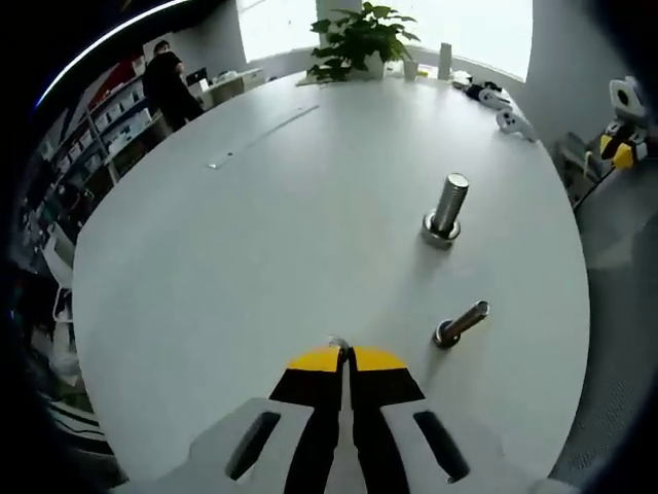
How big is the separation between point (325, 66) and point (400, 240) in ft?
2.500

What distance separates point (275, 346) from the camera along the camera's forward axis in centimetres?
14.9

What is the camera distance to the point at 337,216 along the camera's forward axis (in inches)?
8.61

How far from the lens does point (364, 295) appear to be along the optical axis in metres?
0.169

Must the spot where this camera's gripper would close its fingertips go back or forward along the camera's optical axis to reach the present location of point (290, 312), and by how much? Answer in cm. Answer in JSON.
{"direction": "forward", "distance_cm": 4.0}

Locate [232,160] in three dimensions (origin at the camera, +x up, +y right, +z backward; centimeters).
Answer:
(15.8, -19.0, -32.0)

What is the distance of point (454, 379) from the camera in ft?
0.403

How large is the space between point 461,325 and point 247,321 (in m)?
0.158

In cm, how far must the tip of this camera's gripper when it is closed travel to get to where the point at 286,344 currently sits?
5.1

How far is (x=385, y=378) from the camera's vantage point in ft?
0.249

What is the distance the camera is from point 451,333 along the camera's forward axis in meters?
0.122

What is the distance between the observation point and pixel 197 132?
1.602 feet

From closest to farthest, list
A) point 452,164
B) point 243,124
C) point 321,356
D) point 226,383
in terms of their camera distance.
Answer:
point 321,356, point 226,383, point 452,164, point 243,124

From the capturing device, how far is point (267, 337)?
0.502 ft

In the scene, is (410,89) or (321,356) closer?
(321,356)

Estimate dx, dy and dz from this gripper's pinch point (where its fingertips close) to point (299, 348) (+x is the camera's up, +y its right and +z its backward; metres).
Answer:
(-0.021, -0.029, -0.023)

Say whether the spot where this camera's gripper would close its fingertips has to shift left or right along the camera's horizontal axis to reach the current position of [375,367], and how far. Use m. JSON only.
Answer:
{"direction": "right", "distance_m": 0.017}

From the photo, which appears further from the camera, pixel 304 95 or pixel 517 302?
pixel 304 95

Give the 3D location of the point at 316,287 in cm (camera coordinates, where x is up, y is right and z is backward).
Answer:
(-3.0, -2.1, -17.6)

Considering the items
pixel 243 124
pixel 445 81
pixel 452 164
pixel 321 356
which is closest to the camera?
pixel 321 356

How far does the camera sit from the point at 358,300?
0.167 m

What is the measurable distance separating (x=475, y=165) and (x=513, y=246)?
153 mm

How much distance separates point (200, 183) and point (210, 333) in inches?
10.12

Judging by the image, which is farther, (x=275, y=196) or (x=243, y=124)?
(x=243, y=124)

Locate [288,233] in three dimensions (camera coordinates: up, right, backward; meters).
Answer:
(0.018, -0.053, -0.211)

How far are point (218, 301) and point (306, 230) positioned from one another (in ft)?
0.361

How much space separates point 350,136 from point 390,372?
0.344 m
